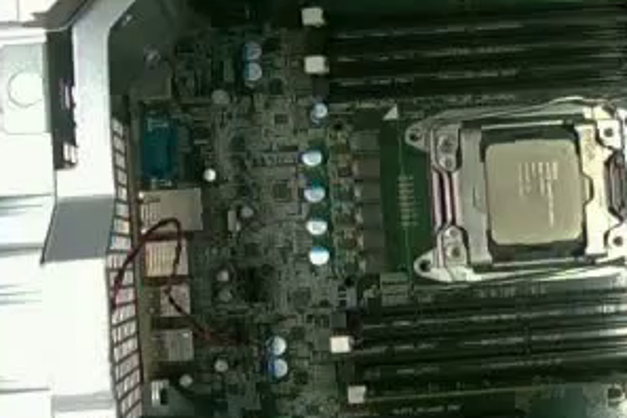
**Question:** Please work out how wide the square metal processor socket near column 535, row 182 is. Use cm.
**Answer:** 4.1

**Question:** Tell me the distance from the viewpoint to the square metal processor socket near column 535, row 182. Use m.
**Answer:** 0.353

